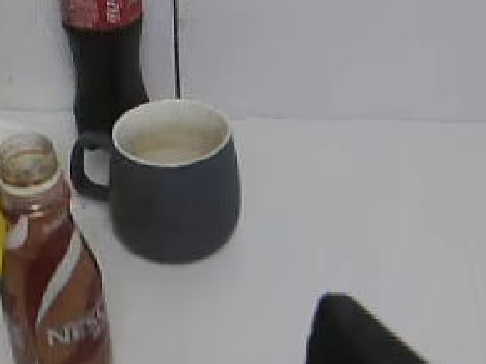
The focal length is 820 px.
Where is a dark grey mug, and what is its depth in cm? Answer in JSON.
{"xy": [174, 192], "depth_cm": 50.5}
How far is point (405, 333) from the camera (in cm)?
48.5
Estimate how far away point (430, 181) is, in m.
0.594
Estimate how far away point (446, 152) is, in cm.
61.9
